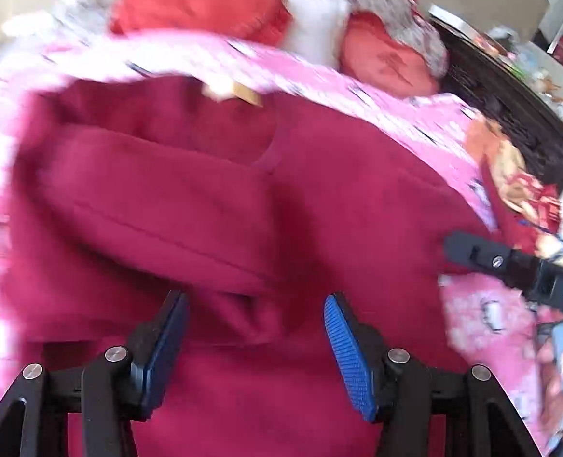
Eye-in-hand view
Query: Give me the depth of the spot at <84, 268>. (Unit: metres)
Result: 0.128 m.
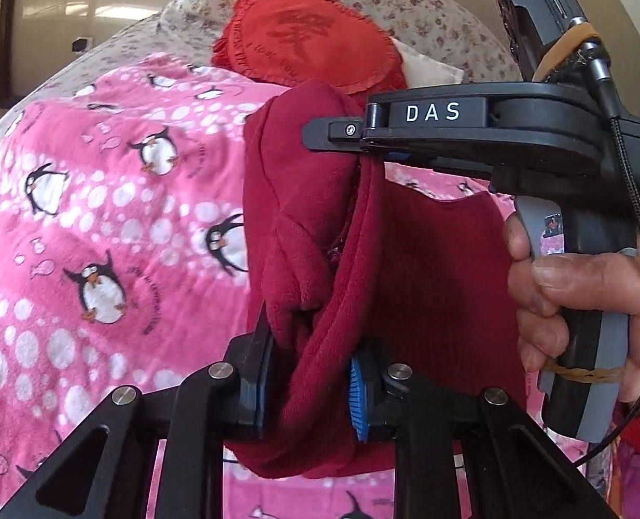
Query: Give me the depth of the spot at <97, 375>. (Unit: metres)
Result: 0.150 m.
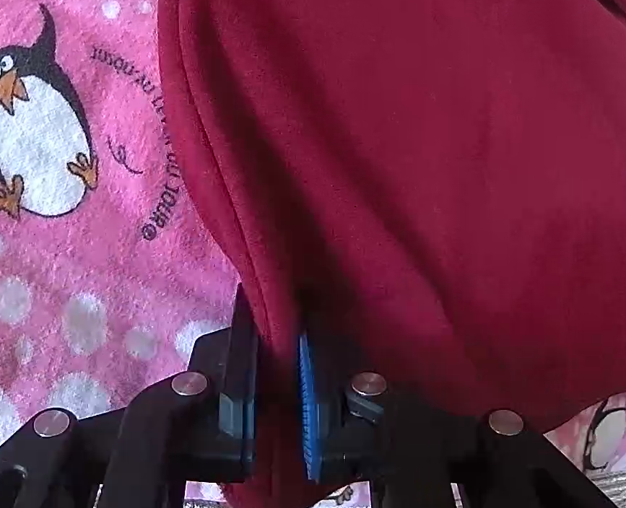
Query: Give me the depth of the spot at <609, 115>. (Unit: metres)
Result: 0.205 m.
